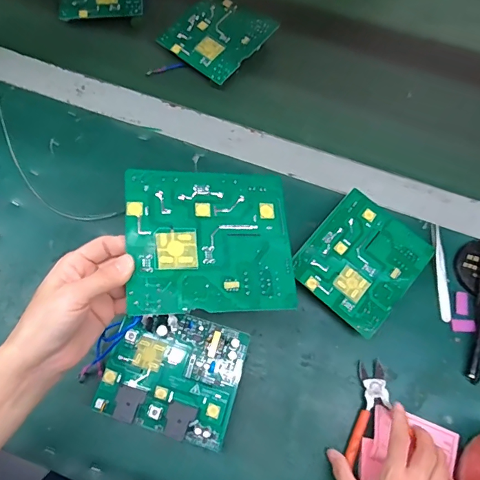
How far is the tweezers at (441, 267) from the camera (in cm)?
47.0
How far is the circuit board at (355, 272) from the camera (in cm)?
46.3
